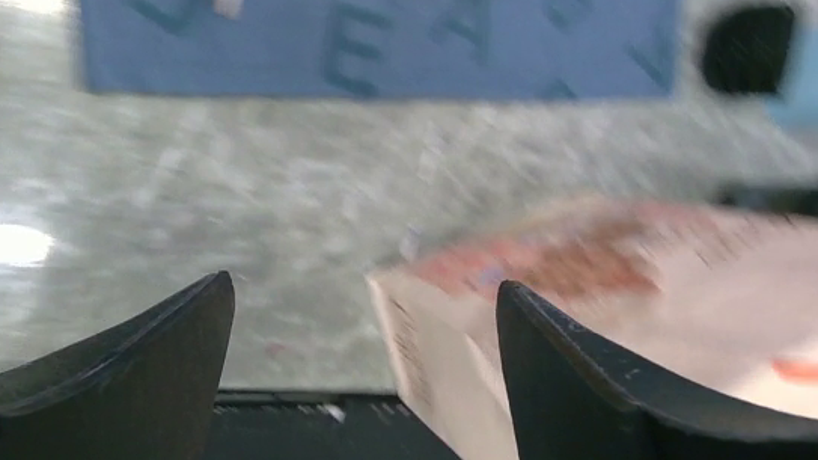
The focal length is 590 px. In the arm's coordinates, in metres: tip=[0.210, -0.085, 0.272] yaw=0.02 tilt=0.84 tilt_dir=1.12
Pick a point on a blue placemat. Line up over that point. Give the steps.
Blue placemat: pixel (339, 20)
Going straight down, the gripper lands at: (200, 185)
Error right in the picture ≈ 0.094 m
Error up in the picture ≈ 0.110 m
Picture right, in the arm's axes = (cos(yaw), sin(yaw)) = (cos(0.02), sin(0.02)) = (1.000, 0.020)
Picture up, in the arm's axes = (-sin(yaw), cos(yaw)) = (-0.020, 1.000)
Move = error right * picture right + error up * picture up = 0.094 * (1.000, 0.020) + 0.110 * (-0.020, 1.000) = (0.092, 0.112) m
Target = tip + move = (0.210, -0.085) + (0.092, 0.112) = (0.302, 0.027) m
Length of the move = sqrt(0.092^2 + 0.112^2) = 0.145 m
Lined up before the move (within 0.02 m)? 0.145 >= 0.02, so no
